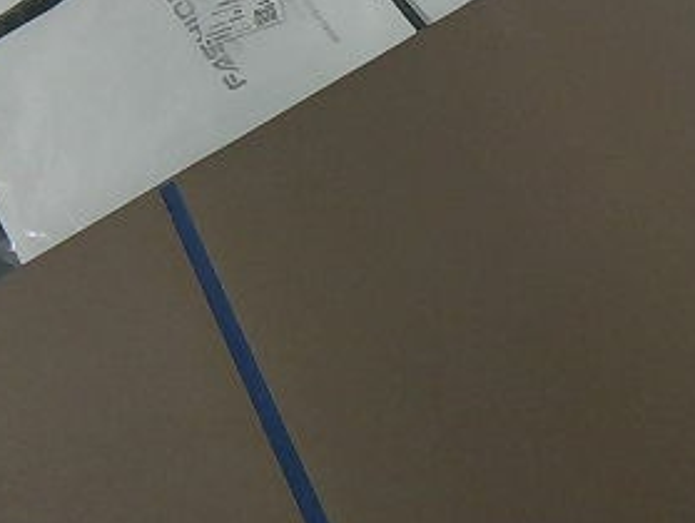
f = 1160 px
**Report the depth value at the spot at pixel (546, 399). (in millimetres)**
551

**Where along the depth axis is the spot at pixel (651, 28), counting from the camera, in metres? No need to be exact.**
0.61

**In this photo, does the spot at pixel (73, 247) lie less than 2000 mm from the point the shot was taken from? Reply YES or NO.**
YES

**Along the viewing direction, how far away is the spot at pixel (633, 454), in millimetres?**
527

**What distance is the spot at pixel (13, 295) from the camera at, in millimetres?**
676

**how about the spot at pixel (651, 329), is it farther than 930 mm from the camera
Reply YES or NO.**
NO

